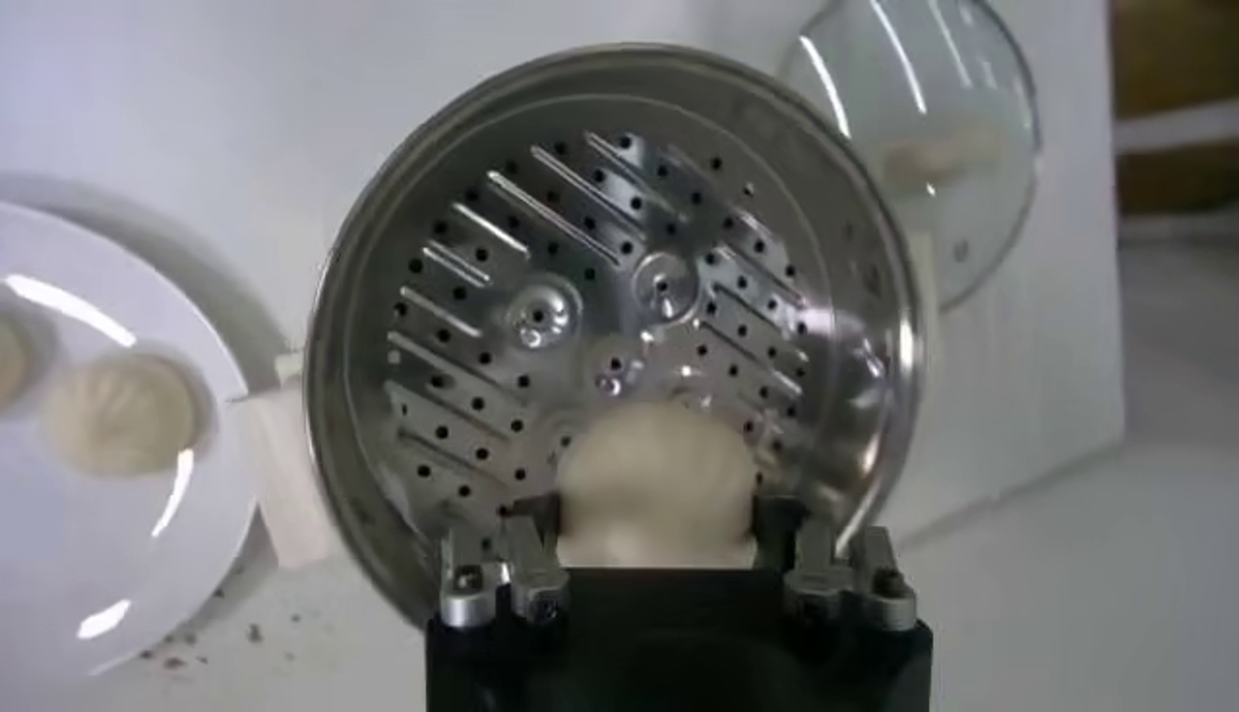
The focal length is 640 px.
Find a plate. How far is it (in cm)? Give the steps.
Location: (119, 548)
Edge pixels: (128, 252), (128, 656)
Apparent span = 656 - 252 = 404 px
Real span ≈ 27.4 cm
Depth = focal length × real span / apparent span = 640 × 27.4 / 404 = 43.4 cm
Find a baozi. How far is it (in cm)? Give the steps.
Location: (119, 409)
Edge pixels: (120, 355), (120, 474)
Apparent span = 474 - 355 = 119 px
Real span ≈ 7.5 cm
Depth = focal length × real span / apparent span = 640 × 7.5 / 119 = 40.3 cm
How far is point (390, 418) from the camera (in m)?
0.324
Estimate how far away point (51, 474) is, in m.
0.413
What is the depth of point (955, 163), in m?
0.490
